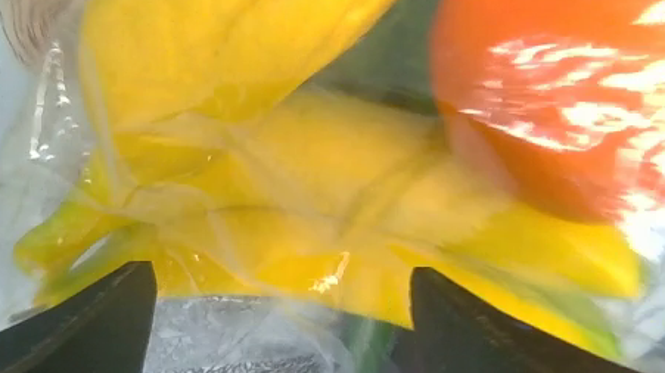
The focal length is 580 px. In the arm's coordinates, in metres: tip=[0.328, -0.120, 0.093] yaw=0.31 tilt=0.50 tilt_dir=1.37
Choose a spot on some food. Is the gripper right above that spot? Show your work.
Food: pixel (599, 53)
Where the gripper would land: (252, 218)
Offset right in the image ≈ 0.073 m
Offset up in the image ≈ 0.057 m
Image right, in the arm's axes = (cos(yaw), sin(yaw)) = (cos(0.31), sin(0.31)) = (0.952, 0.305)
Image up, in the arm's axes = (-sin(yaw), cos(yaw)) = (-0.305, 0.952)
Move = offset right × image right + offset up × image up = 0.073 × (0.952, 0.305) + 0.057 × (-0.305, 0.952) = (0.052, 0.077) m
Target = tip + move = (0.328, -0.120) + (0.052, 0.077) = (0.380, -0.043) m
Length of the move = √(0.052² + 0.077²) = 0.093 m
Lined up (within 0.02 m)? 0.093 ≥ 0.02, so no
